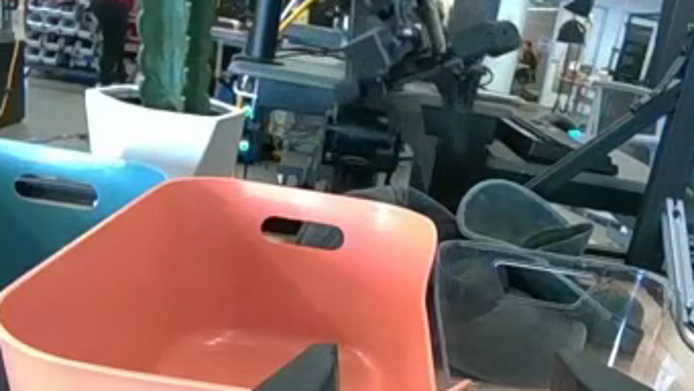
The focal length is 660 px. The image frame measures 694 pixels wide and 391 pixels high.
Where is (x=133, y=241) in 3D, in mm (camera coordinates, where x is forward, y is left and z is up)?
(395, 125, -28)

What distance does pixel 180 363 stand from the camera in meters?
0.428

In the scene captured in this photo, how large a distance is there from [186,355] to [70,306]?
0.452 ft

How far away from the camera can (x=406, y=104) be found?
72.4cm

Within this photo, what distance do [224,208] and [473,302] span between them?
19.5cm

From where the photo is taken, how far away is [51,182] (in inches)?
20.04

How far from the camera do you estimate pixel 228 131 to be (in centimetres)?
67.1

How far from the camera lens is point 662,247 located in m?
0.726

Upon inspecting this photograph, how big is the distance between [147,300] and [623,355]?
0.335 m

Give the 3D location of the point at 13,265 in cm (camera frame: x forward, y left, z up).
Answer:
(52.4, 25.8, -5.5)

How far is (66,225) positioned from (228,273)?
13.3 centimetres

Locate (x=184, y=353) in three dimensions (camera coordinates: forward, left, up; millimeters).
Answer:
(439, 108, -105)

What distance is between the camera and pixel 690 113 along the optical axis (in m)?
0.725

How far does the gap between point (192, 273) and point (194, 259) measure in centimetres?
1.0

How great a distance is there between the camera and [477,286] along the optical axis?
49.3 cm

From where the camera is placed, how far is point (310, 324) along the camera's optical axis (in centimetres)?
48.3

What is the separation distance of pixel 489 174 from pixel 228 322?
451 millimetres

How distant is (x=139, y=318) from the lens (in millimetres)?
408
